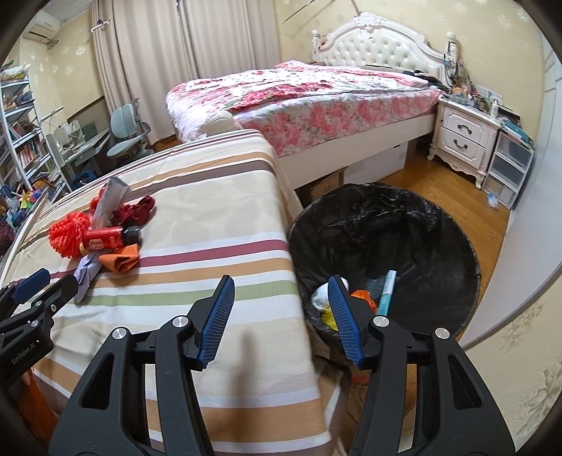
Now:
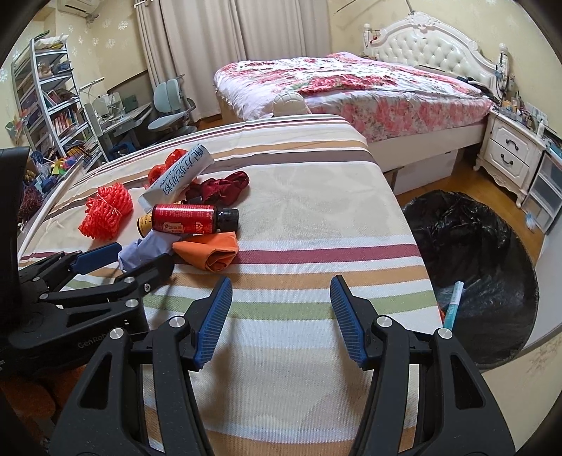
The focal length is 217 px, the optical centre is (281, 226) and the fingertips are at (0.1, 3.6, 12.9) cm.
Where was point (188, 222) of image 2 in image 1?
[105, 241]
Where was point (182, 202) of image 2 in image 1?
[107, 226]
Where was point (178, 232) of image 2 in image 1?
[101, 248]
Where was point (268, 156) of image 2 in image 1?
[178, 178]
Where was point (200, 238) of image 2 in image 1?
[117, 251]
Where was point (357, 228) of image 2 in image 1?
[226, 231]
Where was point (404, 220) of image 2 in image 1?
[277, 218]
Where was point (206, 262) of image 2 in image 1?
[114, 267]
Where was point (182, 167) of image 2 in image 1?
[103, 198]
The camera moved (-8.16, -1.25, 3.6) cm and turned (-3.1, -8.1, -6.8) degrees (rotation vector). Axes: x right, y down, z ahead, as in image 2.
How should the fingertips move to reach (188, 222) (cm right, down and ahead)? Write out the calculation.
Same point in image 1: (105, 241)
Lens distortion: too large to triangulate
Depth by eye ≈ 15.4 cm
Right of the camera ≈ -7.1 cm
Down from the camera ≈ -0.3 cm
From the fingertips = (right, down, depth) - fingertips = (-7.1, -0.3, 15.4) - (0.1, 3.6, 12.9) = (-7.2, -3.9, 2.5) cm
Would closing now pinch that exact spot? no
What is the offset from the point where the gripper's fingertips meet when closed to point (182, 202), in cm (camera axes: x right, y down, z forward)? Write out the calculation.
Same point in image 1: (107, 226)
Lens distortion: too large to triangulate
Depth by eye ≈ 18.4 cm
Right of the camera ≈ -9.2 cm
Down from the camera ≈ -2.2 cm
From the fingertips = (right, down, depth) - fingertips = (-9.2, -2.2, 18.4) - (0.1, 3.6, 12.9) = (-9.3, -5.8, 5.5) cm
Would closing now pinch that exact spot? no
